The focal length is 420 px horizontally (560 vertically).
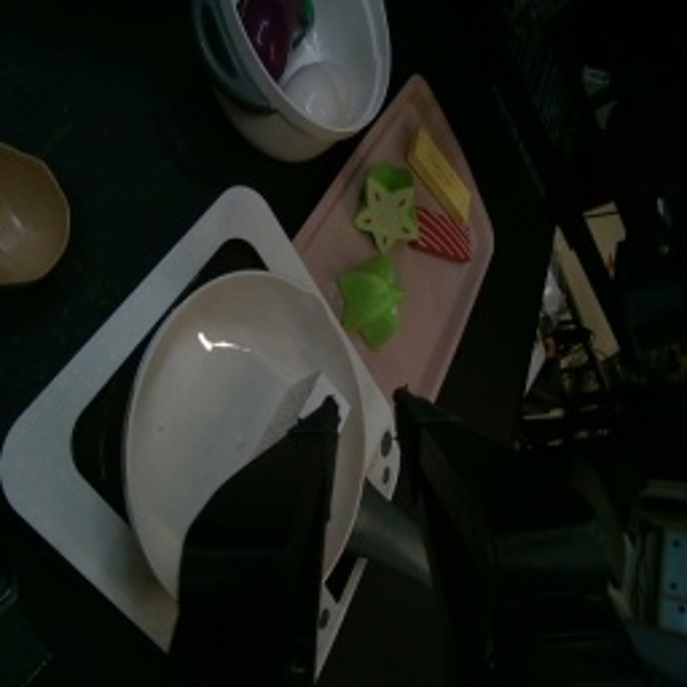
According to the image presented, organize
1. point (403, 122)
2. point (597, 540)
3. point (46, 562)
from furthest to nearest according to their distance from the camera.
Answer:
1. point (403, 122)
2. point (46, 562)
3. point (597, 540)

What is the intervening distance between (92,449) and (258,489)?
12.2 centimetres

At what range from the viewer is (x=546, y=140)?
491mm

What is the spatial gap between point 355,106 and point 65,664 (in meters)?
0.27

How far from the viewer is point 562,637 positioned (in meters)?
0.07

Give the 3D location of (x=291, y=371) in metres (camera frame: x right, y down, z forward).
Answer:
(-0.024, 0.010, 0.227)

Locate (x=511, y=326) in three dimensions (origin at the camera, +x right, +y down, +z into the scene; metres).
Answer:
(0.183, -0.016, 0.435)

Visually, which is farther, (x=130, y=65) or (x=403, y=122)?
(x=403, y=122)

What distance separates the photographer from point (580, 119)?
0.59 meters

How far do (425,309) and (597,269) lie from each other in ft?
1.16

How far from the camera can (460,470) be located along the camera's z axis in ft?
0.30

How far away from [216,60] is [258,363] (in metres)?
0.12

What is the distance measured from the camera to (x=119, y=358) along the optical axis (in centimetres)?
18.0

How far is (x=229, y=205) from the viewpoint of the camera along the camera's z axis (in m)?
0.22

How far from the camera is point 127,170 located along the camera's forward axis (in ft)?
0.68

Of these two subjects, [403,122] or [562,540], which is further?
[403,122]

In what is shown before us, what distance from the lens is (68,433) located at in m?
0.17
